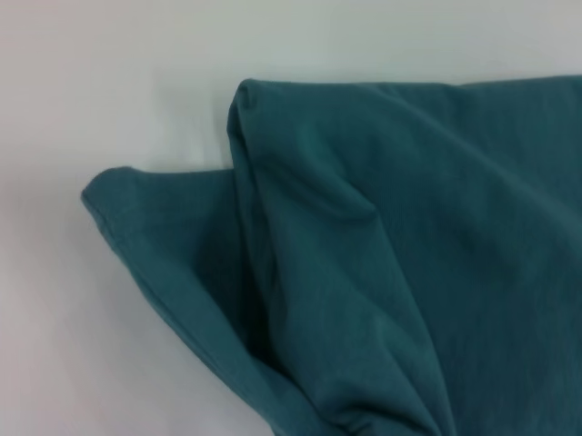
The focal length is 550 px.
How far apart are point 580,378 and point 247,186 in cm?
16.8

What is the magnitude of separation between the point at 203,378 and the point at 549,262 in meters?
0.17

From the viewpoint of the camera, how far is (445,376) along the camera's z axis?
23.3 cm

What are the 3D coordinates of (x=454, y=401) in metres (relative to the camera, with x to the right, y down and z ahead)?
(0.070, 0.074, 0.231)

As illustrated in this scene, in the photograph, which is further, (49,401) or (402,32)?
(402,32)

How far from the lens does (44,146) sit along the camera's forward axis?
0.756 feet

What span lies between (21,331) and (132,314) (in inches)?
1.52

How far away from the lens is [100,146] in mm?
237

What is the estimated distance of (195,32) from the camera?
0.896ft

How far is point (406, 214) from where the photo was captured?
0.839 ft

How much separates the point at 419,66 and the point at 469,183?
80 millimetres

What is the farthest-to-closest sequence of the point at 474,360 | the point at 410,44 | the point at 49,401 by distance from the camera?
the point at 410,44
the point at 474,360
the point at 49,401

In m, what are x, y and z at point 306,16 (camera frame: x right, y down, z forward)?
(0.011, -0.109, 0.297)

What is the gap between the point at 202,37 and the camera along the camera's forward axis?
0.896 ft

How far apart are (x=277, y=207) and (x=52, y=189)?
0.09 m

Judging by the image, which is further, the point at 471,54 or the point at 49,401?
the point at 471,54

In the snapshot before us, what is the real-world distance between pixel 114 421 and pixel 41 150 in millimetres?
112

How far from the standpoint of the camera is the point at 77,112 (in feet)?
0.79

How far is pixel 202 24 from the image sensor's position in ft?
0.91

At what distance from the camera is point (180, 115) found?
0.831 ft

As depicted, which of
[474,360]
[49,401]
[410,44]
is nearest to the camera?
[49,401]

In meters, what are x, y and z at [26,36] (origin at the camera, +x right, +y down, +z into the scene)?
(-0.114, -0.082, 0.247)

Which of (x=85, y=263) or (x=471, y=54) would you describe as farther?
(x=471, y=54)
